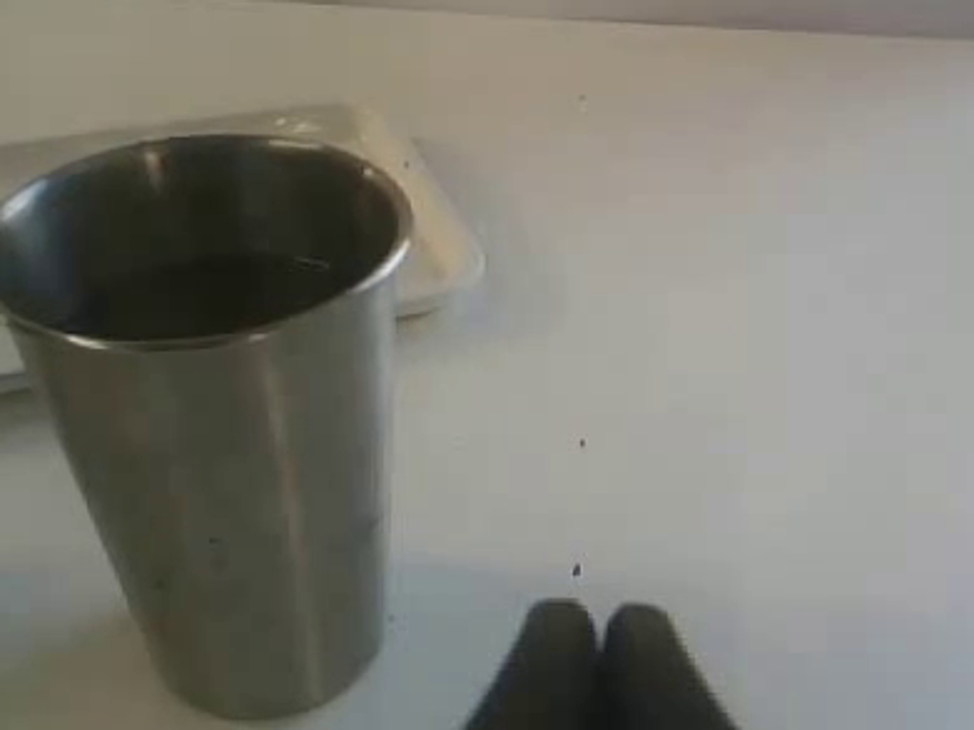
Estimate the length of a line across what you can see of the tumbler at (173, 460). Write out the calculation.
True span ≈ 13.1 cm
Endpoints: (160, 674), (195, 134)
Span in the image = √((195 − 160)² + (674 − 134)²) = 541 px
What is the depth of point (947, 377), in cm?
43.4
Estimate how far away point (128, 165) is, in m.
0.277
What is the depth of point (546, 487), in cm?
38.4
